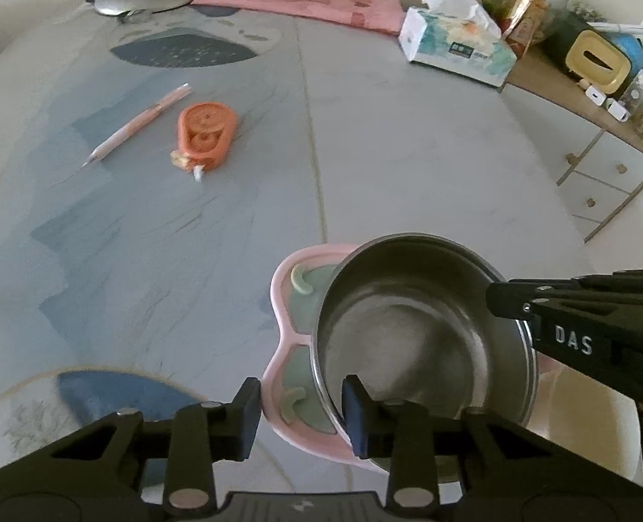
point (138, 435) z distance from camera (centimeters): 8
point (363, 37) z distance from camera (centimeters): 51
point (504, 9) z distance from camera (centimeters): 55
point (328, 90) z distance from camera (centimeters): 40
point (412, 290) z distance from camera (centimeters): 18
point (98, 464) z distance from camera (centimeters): 6
